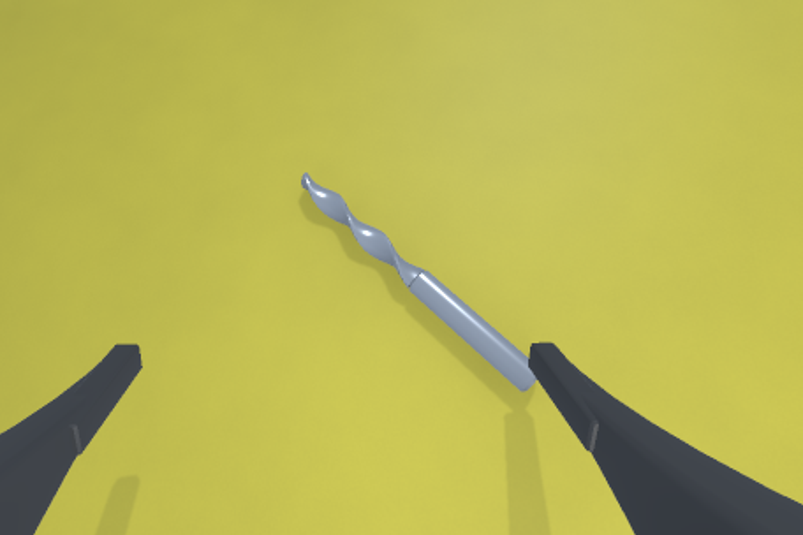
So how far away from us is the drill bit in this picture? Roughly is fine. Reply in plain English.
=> The estimated depth of the drill bit from the camera is 13 centimetres.
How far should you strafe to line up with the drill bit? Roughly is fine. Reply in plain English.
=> Compared with the fingertips, the drill bit sits off to the side by 3 centimetres right.
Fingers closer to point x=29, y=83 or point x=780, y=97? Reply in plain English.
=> Weighing point x=780, y=97 against point x=29, y=83, the one closer to the hand is point x=780, y=97.
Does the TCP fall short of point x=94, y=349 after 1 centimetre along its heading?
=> yes
